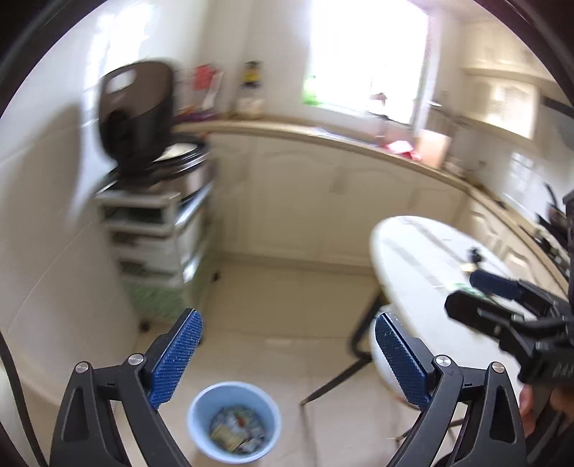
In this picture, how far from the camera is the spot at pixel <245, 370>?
Roughly 93.4 cm.

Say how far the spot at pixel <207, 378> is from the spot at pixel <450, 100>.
Roughly 271.8 cm.

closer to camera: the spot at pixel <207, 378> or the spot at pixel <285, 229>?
The spot at pixel <207, 378>.

